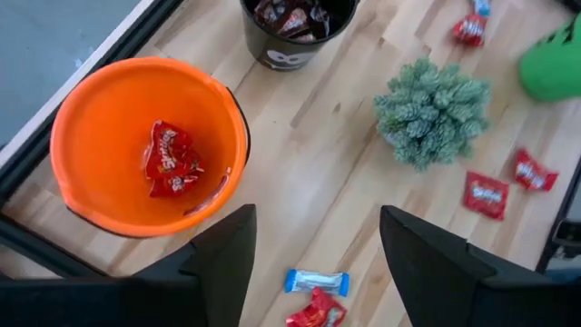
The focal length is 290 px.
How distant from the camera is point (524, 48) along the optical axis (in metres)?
0.556

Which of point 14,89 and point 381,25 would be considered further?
point 14,89

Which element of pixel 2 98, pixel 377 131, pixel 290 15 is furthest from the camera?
pixel 2 98

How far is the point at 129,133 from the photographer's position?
341 mm

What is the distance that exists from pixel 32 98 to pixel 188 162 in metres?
1.135

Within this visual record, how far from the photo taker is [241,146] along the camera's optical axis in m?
0.287

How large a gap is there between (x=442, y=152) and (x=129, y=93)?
357mm

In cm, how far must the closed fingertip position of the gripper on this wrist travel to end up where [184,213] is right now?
20.9

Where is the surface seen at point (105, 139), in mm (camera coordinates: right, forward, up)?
(-195, 303, 28)

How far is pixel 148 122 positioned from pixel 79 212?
150mm

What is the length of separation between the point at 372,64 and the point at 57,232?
50.2 centimetres

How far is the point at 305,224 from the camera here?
1.398ft

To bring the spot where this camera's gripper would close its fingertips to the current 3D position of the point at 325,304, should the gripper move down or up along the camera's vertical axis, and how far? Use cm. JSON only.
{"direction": "down", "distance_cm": 17.0}

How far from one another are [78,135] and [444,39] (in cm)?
56.5

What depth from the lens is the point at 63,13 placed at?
114.8 centimetres

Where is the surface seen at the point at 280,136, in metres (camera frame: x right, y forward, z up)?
(-0.018, 0.433, 0.044)

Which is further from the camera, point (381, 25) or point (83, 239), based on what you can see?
point (381, 25)

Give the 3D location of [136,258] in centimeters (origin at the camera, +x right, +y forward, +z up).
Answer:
(-20.0, 37.2, -11.7)

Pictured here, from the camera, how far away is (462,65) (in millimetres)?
521

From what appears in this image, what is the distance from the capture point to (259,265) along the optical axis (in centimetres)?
40.5

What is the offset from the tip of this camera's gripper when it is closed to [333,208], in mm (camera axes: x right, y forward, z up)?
(50, 329, -43)

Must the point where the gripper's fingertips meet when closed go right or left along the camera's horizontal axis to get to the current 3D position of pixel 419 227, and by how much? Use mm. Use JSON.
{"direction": "right", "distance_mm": 27}

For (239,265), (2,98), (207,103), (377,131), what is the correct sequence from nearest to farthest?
1. (239,265)
2. (207,103)
3. (377,131)
4. (2,98)

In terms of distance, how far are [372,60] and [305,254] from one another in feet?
1.072

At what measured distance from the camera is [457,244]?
0.243ft

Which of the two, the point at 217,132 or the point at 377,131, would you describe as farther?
the point at 377,131

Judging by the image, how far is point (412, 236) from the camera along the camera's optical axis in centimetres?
8.2
